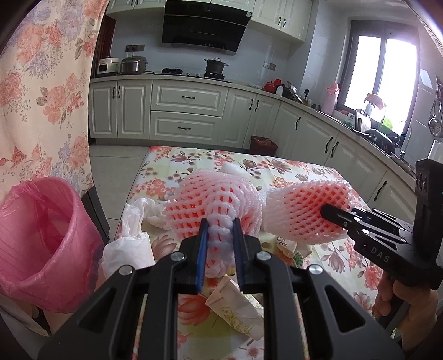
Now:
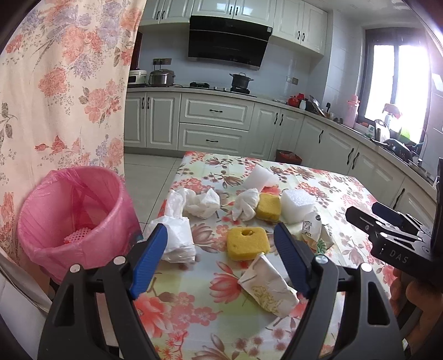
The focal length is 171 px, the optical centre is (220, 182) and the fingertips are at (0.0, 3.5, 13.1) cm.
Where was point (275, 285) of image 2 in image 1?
[245, 311]
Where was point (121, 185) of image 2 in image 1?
[75, 200]
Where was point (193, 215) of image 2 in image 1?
[155, 226]
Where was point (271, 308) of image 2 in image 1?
[242, 330]
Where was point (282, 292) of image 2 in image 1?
[253, 318]
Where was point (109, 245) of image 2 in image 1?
[71, 269]
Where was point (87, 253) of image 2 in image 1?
[50, 284]
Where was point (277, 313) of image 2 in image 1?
[250, 334]
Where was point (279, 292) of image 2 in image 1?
[250, 318]
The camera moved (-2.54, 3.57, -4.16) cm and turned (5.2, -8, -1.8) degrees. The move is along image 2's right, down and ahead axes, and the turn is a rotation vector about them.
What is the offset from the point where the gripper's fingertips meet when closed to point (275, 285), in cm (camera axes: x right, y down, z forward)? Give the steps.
Match in image 1: (245, 311)
Lens distortion: too large to triangulate
Depth by eye ≈ 17.9 cm
Right of the camera ≈ 7.0 cm
Down from the camera ≈ 13.0 cm
From the fingertips = (right, down, depth) − fingertips = (7.0, 13.0, 17.9) − (0.0, 3.5, 13.1) = (7.0, 9.5, 4.8) cm
Would closing now pinch that exact spot? no
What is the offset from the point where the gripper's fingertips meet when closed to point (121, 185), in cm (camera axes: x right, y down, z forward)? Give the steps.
Match in image 1: (75, 200)
Lens distortion: too large to triangulate
Depth by eye ≈ 25.8 cm
Right of the camera ≈ -16.8 cm
Down from the camera ≈ 0.5 cm
From the fingertips = (right, down, depth) − fingertips = (-16.8, 0.5, 25.8) − (0.0, 3.5, 13.1) = (-16.8, -3.0, 12.7) cm
Would closing now pinch that exact spot? no
